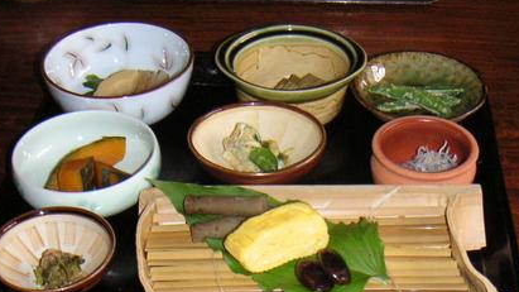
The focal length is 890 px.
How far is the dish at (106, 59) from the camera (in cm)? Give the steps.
Edge pixels: (42, 58), (190, 82)
True span ~ 12.0 cm
Span in the image = sqrt((190 - 42)**2 + (82 - 58)**2) = 150 px
Distance from the camera = focal length * true span / span in the image = 890 * 12.0 / 150 = 71.2 cm
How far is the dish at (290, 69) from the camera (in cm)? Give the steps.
Edge pixels: (216, 48), (350, 86)
True span ~ 11.3 cm
Span in the image = sqrt((350 - 216)**2 + (86 - 48)**2) = 139 px
Distance from the camera = focal length * true span / span in the image = 890 * 11.3 / 139 = 72.4 cm
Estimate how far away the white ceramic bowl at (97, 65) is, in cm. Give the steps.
Edge pixels: (42, 58), (190, 82)
True span ~ 12.0 cm
Span in the image = sqrt((190 - 42)**2 + (82 - 58)**2) = 150 px
Distance from the camera = focal length * true span / span in the image = 890 * 12.0 / 150 = 71.2 cm
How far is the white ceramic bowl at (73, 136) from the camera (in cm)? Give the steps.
Edge pixels: (10, 163), (161, 163)
True span ~ 10.7 cm
Span in the image = 161 - 10 = 151 px
Distance from the camera = focal length * true span / span in the image = 890 * 10.7 / 151 = 63.1 cm
